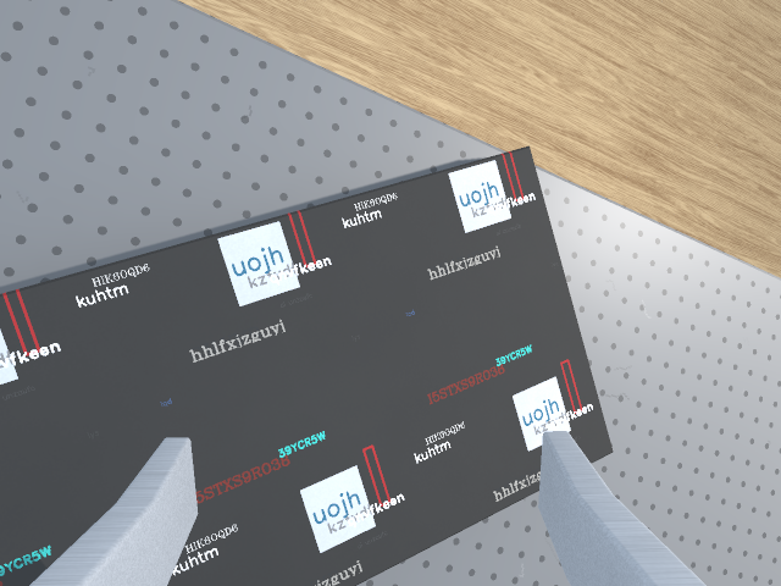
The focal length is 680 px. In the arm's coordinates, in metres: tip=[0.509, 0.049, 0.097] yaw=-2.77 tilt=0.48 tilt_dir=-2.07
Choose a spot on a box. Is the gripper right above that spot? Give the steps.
Box: pixel (303, 381)
Spot straight below the gripper: (302, 431)
Error right in the image ≈ 0.000 m
Error up in the image ≈ 0.017 m
Image right, in the arm's axes = (cos(yaw), sin(yaw)) = (cos(-2.77), sin(-2.77)) = (-0.932, -0.363)
Image up, in the arm's axes = (-sin(yaw), cos(yaw)) = (0.363, -0.932)
Move = error right · image right + error up · image up = 0.000 · (-0.932, -0.363) + 0.017 · (0.363, -0.932) = (0.006, -0.016) m
Goal = tip + move = (0.509, 0.049) + (0.006, -0.016) = (0.515, 0.033) m
Distance to move = √(0.006² + (-0.016)²) = 0.017 m
Lined up (within 0.02 m)? 0.017 < 0.02, so yes
